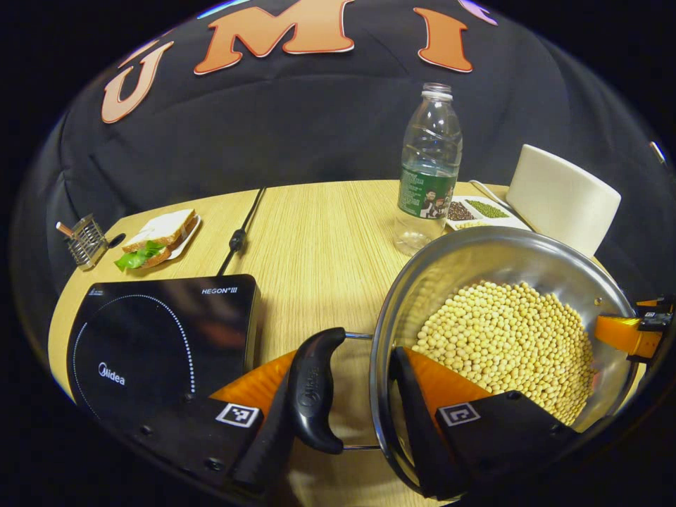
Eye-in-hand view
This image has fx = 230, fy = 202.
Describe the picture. A gripper holds the black handle of a metal pot of pale round beans over a wooden table that also has a black cooktop, a sandwich and a plastic bottle on it.
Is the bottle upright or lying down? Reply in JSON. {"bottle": "upright"}
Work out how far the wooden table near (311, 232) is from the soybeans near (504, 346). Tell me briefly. That's roughly 11.1 in.
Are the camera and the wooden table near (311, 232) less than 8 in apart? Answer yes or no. no
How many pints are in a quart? There are 2 pints in a quart.
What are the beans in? The beans are in the metal pot.
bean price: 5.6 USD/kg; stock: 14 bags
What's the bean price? The bean price is 5.6 USD per kg.
